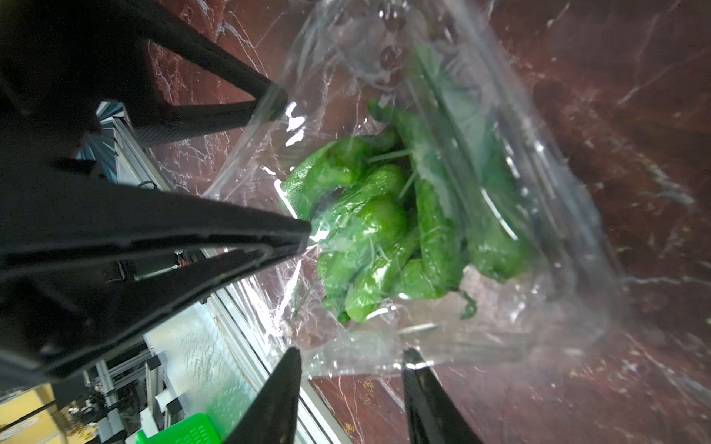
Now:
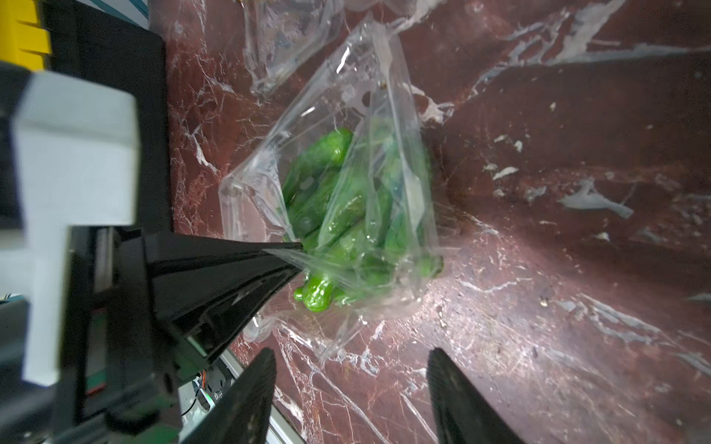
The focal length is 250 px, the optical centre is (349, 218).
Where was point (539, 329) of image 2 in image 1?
[681, 349]
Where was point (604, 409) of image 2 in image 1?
out of view
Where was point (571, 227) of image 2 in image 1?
out of view
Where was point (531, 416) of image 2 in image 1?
[597, 428]
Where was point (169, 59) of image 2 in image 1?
out of view
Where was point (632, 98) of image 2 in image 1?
out of view
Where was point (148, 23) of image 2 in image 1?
out of view
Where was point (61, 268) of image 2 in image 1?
out of view
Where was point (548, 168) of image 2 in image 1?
out of view
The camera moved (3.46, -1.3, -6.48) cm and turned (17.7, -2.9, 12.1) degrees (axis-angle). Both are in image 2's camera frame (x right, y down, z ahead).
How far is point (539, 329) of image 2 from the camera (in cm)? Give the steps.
Same point in image 1: (681, 349)
Lens distortion: small, but non-square pixels can throw off triangulation
Depth ≈ 13.8 cm
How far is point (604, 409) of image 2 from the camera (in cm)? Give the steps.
Same point in image 1: out of view, so can't triangulate
Depth ≈ 12.5 cm
